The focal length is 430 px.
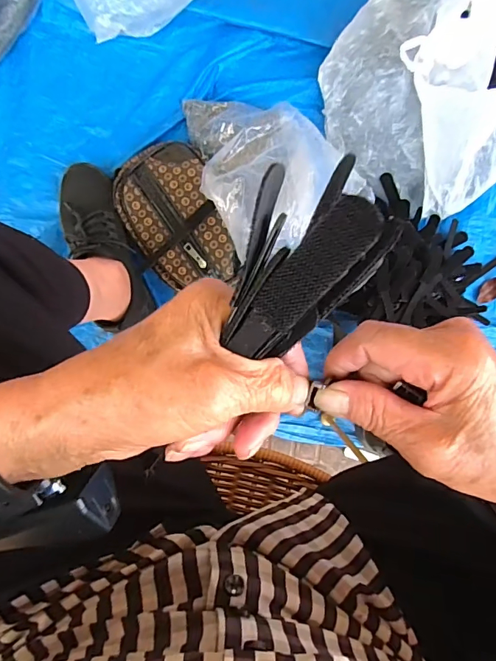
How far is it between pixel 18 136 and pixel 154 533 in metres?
0.587

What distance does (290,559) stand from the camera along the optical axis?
0.282 meters

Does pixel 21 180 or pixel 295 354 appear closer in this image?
pixel 295 354

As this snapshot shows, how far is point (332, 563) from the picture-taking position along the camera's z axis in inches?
11.44

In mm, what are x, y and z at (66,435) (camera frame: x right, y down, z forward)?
(-67, 39, 165)

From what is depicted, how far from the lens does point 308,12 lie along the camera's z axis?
0.609 metres

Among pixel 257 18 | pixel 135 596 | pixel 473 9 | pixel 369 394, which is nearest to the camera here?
pixel 369 394

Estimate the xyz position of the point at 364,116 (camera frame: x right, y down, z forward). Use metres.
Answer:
(0.159, -0.290, 0.584)

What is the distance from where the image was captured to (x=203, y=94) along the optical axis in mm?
640

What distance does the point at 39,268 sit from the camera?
1.158ft

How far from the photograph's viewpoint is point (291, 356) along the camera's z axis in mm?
209

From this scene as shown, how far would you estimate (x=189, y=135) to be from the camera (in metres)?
0.626

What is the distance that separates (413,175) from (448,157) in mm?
58

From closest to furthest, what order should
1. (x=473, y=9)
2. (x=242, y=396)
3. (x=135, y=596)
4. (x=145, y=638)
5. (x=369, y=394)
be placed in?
(x=242, y=396) → (x=369, y=394) → (x=145, y=638) → (x=135, y=596) → (x=473, y=9)

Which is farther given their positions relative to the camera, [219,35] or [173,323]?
[219,35]

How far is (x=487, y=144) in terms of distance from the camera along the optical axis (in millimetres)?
540

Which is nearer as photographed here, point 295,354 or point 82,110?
point 295,354

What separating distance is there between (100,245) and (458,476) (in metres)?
0.493

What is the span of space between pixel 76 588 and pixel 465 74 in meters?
0.668

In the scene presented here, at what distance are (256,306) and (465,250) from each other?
545 mm

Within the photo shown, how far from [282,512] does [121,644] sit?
136 millimetres

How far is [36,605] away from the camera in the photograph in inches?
10.56

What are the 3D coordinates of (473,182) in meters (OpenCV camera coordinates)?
(0.309, -0.202, 0.582)
